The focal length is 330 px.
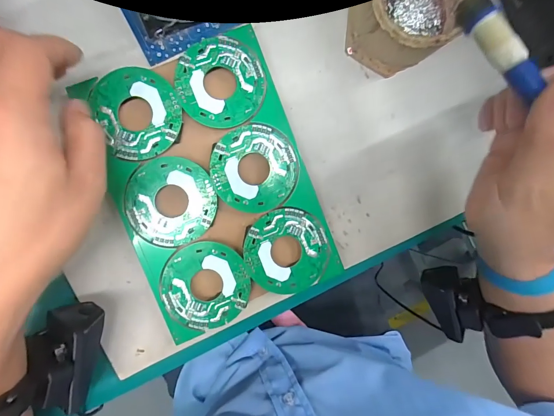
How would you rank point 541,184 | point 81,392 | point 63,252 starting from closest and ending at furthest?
point 63,252 < point 541,184 < point 81,392

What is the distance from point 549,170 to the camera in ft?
0.603

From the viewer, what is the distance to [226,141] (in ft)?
0.837

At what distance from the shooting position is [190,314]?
0.255 metres

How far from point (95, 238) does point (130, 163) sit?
0.066 metres

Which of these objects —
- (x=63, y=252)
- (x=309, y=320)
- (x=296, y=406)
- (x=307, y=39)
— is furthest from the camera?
(x=309, y=320)

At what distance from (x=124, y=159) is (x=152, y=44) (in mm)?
94

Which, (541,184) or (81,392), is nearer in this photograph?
(541,184)

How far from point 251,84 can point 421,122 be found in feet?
0.509

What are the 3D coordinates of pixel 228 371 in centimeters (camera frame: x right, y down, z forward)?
(-6.3, 20.7, 41.1)

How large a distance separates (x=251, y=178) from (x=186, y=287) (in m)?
0.102

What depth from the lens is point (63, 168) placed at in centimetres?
15.8

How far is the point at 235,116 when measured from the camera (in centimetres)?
25.6

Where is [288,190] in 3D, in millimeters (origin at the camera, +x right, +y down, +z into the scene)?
(9, -14, 266)

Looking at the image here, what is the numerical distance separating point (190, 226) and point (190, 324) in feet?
0.257

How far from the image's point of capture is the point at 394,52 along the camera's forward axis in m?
0.266

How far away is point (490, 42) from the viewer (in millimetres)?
197

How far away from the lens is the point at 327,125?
28.2cm

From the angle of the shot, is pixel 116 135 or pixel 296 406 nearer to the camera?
pixel 116 135

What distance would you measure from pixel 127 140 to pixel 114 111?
0.024m

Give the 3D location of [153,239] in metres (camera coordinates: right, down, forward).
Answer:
(-0.097, 0.025, 0.248)

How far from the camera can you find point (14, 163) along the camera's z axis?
0.454 feet

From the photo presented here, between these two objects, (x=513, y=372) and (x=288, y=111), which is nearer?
(x=288, y=111)
